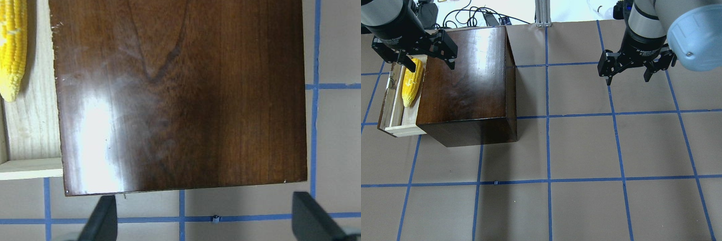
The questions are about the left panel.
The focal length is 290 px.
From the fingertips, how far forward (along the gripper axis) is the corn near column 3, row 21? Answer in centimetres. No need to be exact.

18 cm.

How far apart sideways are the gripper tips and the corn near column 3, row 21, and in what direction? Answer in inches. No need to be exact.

9 in left, roughly.

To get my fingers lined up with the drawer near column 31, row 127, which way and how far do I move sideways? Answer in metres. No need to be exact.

0.21 m left, approximately.

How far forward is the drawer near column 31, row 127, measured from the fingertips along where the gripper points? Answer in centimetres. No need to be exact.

About 23 cm along the axis.

